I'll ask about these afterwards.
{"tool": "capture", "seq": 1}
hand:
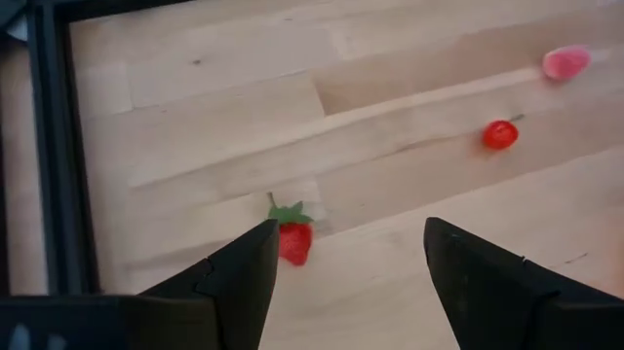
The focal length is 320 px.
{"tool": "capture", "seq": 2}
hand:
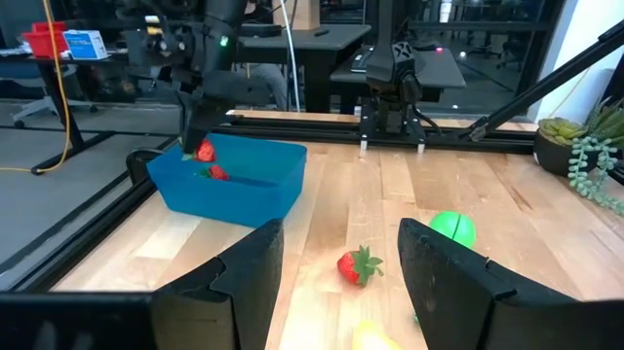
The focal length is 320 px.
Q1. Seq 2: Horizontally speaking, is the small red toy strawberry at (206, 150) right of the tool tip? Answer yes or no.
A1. no

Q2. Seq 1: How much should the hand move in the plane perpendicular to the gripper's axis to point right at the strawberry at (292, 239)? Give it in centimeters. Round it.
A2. left 3 centimeters / down 6 centimeters

